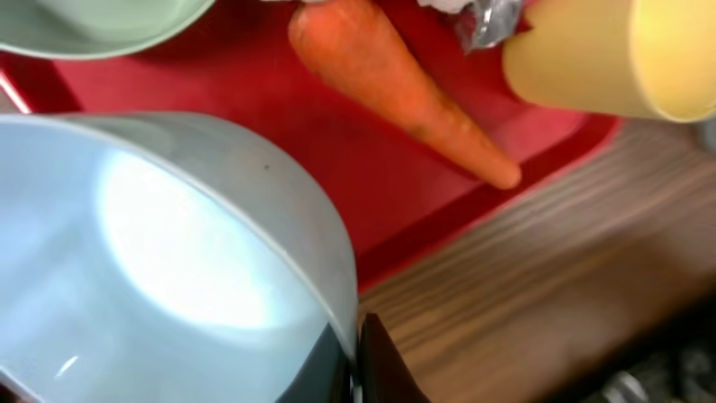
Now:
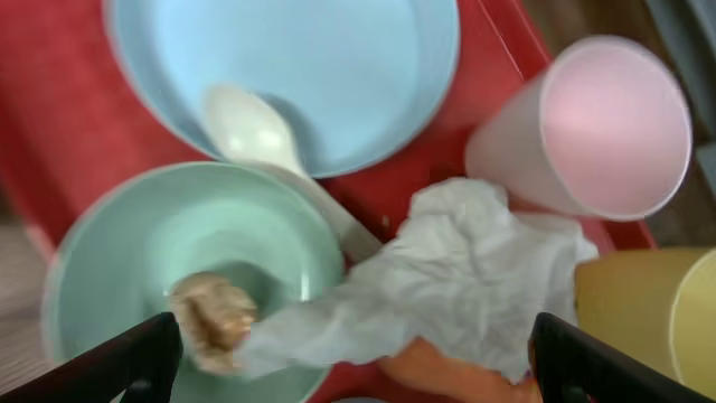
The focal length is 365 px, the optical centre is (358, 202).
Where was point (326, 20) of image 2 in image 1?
out of view
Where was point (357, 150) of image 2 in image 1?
out of view
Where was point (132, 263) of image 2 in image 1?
out of view
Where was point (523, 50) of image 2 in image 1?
out of view
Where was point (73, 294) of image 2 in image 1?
out of view
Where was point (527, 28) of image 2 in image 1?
out of view
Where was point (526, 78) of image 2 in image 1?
out of view
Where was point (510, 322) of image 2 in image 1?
out of view
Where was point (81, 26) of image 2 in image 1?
out of view
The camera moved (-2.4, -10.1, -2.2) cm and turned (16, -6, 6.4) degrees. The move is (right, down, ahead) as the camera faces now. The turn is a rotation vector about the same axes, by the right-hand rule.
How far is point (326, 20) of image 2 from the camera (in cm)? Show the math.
Same point in image 1: out of view, so can't triangulate
Depth ≈ 21.8 cm
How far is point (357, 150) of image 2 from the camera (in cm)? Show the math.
Same point in image 1: out of view, so can't triangulate
Depth ≈ 21.5 cm
